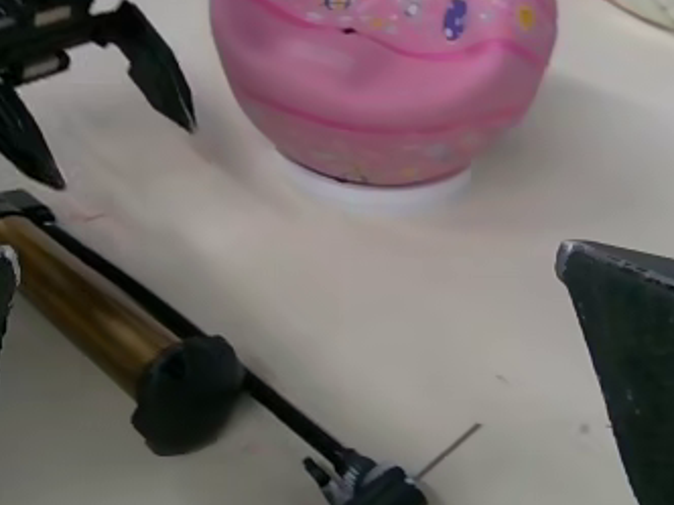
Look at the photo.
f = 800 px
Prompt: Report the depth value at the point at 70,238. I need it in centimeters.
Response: 36.8 cm.

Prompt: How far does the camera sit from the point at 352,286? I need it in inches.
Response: 14.5 in.

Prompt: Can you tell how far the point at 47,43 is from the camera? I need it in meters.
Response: 0.365 m.

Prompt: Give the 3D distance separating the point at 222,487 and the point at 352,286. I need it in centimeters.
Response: 12.3 cm.

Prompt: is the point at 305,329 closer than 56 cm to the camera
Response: Yes.

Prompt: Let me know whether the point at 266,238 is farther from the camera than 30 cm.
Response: Yes.

